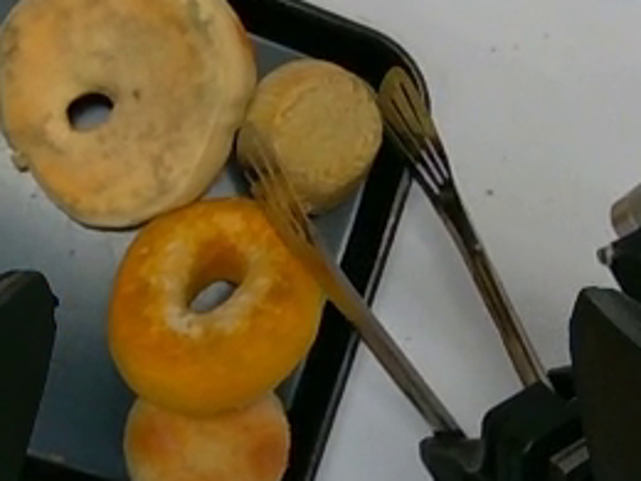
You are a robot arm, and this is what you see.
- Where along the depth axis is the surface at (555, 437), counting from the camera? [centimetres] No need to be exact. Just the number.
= 25
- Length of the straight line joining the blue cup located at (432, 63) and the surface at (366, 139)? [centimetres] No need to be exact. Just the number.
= blue cup not found
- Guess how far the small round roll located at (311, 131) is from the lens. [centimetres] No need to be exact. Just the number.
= 40
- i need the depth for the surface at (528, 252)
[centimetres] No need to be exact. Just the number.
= 46
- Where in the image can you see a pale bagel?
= (124, 87)
